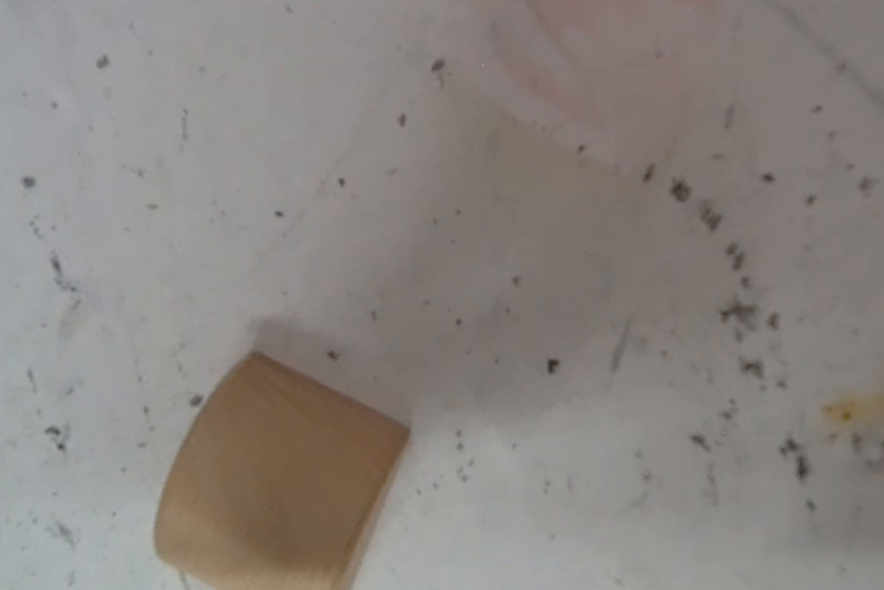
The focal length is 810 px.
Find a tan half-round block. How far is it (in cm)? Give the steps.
Pixel: (284, 460)
Opposite edges: (182, 446), (366, 537)
Span in pixels = √((366 − 182)² + (537 − 446)²) = 205 px
Real span ≈ 2.9 cm
Depth = focal length × real span / span in pixels = 810 × 2.9 / 205 = 11.5 cm
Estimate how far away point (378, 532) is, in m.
0.132
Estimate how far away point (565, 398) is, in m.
0.123
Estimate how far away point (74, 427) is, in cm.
14.0
